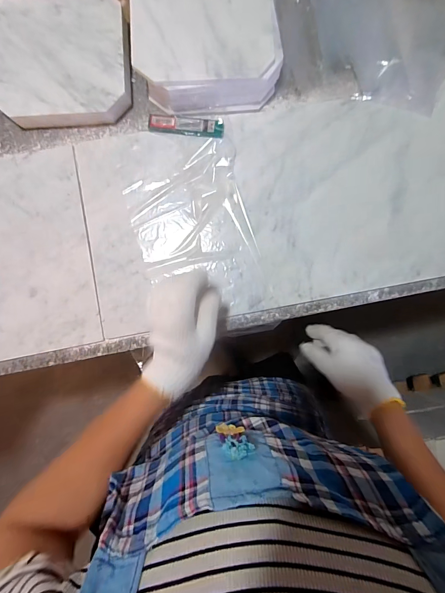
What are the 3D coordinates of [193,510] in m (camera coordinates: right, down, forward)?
(-0.018, 0.131, 0.203)

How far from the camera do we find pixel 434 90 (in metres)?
0.457

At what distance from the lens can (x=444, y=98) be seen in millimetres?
480

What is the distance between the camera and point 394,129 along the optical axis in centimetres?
46.5

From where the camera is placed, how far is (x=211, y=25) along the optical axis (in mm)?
407

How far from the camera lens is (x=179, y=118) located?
1.481 ft

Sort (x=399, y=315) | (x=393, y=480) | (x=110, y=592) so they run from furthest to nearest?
(x=399, y=315), (x=393, y=480), (x=110, y=592)

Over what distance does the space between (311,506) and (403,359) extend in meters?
1.360

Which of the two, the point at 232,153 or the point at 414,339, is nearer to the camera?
the point at 232,153

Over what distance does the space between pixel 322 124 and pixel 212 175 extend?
19.2 centimetres

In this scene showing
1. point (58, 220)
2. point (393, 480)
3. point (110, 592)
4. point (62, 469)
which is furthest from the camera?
point (58, 220)

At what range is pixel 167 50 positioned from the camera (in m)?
0.405

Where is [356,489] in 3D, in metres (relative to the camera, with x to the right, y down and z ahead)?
(0.097, 0.137, 0.234)

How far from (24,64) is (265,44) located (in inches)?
13.90

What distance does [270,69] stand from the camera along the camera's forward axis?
0.418m

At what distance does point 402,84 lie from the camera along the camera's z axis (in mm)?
456

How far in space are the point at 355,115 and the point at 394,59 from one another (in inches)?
4.18

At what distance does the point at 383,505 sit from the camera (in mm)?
226

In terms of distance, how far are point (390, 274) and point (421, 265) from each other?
0.052 m

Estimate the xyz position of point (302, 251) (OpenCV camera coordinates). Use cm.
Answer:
(12.2, -7.0, 46.3)

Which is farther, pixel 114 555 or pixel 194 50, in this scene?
pixel 194 50

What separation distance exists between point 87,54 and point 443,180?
1.873ft
